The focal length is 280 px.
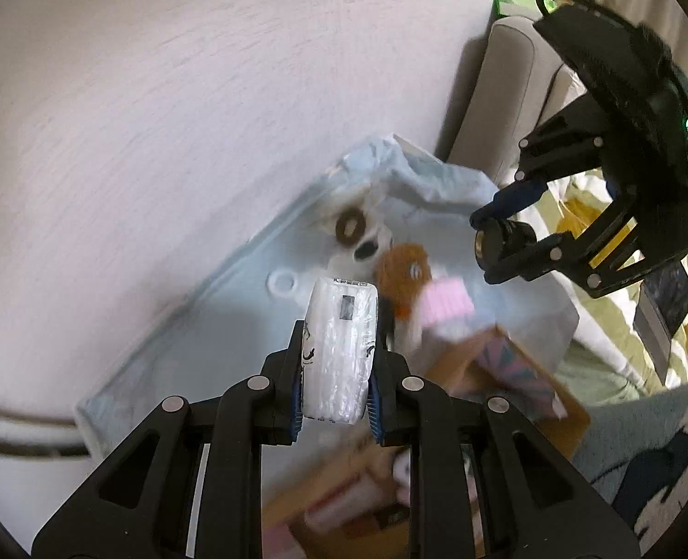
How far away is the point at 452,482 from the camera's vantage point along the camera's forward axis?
0.045 meters

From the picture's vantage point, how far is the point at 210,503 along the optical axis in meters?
0.039

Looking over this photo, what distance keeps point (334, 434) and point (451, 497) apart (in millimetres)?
222

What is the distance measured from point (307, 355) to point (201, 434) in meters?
0.045

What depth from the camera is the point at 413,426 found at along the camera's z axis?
6.8 centimetres

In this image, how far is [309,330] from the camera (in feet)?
0.324

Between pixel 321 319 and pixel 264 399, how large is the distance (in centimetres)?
3.5

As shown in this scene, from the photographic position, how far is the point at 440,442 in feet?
0.184

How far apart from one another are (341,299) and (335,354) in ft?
0.064

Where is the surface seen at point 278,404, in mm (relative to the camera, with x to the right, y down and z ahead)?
(-19, 36, 75)

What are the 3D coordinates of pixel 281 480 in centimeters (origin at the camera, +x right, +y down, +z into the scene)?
(-5.9, 19.9, 22.4)

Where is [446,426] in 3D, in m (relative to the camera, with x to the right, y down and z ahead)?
(0.026, 0.037, 0.061)

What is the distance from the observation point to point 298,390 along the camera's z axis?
89 mm

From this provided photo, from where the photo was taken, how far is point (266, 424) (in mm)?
68

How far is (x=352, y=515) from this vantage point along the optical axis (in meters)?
0.188

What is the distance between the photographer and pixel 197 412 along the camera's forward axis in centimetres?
7.0

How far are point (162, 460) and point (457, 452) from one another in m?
0.069
